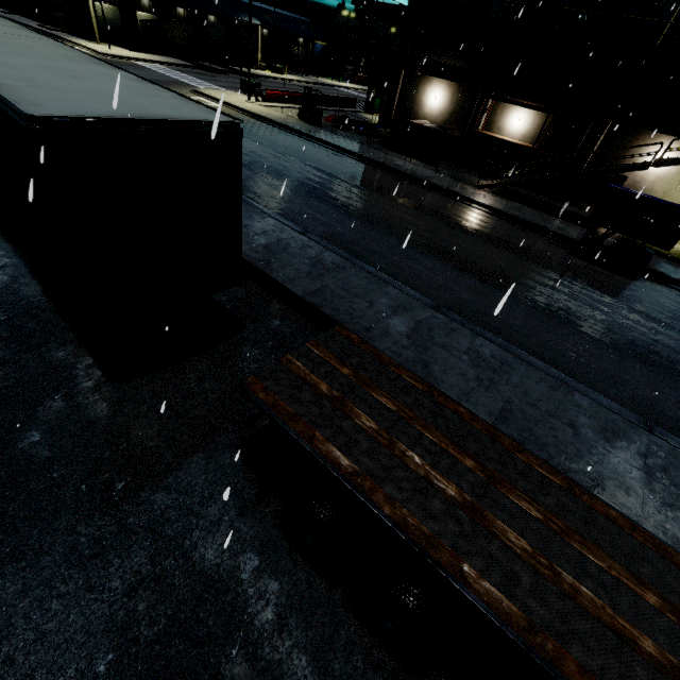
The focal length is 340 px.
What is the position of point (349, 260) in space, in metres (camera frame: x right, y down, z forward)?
(0.27, -2.36, 10.12)

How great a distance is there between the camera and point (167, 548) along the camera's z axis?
4.30 meters

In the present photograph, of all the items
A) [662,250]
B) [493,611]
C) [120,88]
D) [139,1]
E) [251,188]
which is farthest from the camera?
[139,1]

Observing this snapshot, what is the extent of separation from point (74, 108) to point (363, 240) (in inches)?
356

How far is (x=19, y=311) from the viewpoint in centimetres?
686

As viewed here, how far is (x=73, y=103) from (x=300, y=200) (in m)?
10.3

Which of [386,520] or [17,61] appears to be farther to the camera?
[17,61]

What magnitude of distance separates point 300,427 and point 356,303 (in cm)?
491

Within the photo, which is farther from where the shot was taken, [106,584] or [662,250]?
[662,250]

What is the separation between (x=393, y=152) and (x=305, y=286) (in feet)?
67.4

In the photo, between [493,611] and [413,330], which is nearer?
[493,611]

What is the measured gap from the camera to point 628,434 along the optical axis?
6.75 m

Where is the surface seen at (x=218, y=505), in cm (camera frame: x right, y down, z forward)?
(-172, 233, 480)

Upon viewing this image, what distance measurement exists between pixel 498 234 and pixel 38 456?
16869mm

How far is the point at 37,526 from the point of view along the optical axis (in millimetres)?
4062

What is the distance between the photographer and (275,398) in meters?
4.36

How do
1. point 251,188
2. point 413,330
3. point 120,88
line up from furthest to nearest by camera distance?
point 251,188, point 413,330, point 120,88

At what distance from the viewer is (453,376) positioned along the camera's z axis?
7082 mm

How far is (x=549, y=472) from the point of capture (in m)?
4.28

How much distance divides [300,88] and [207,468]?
55.3 meters

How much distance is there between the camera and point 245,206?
11812 millimetres

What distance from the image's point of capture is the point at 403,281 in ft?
34.1

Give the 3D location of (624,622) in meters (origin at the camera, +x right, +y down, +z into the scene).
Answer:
(2.64, 2.62, 3.16)
